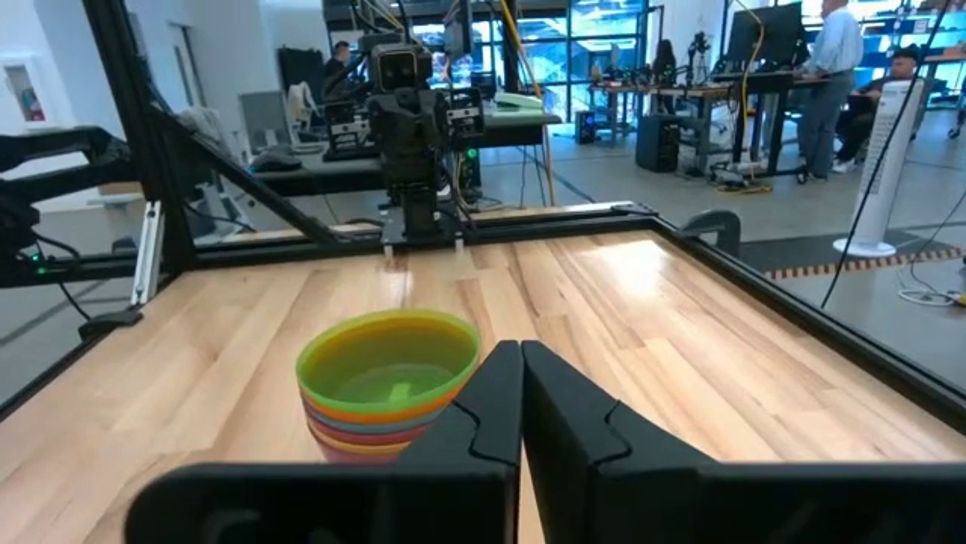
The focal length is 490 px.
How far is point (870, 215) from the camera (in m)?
2.53
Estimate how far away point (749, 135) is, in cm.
412.9
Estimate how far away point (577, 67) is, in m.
4.80
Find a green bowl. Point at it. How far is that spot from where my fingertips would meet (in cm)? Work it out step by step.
Where the fingertips would meet: at (528, 360), depth ≈ 10.9 cm
Green bowl: at (387, 363), depth ≈ 35.1 cm
Forward = object depth - fingertip depth = 35.1 - 10.9 = 24.2 cm
Right of the fingertips ≈ -7.7 cm
Down from the fingertips ≈ 4.4 cm
Straight-line distance = √(forward² + right² + down²) = √(24.2² + (-7.7)² + 4.4²) = 25.8 cm
